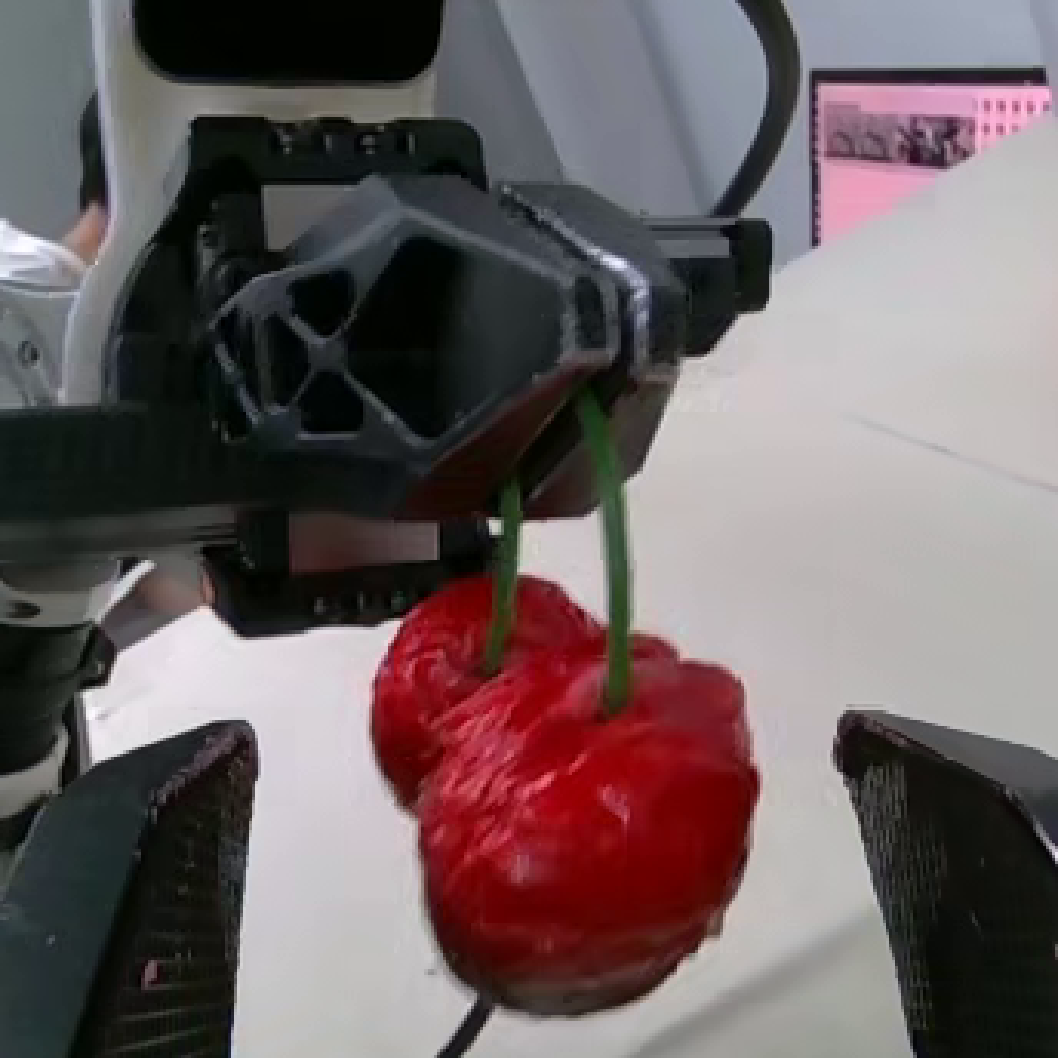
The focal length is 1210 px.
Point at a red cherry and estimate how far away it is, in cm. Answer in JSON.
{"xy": [582, 828], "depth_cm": 8.0}
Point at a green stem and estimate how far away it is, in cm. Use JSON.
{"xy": [622, 644], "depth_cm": 9.2}
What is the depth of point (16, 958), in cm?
6.5
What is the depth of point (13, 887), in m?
0.071
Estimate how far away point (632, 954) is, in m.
0.081
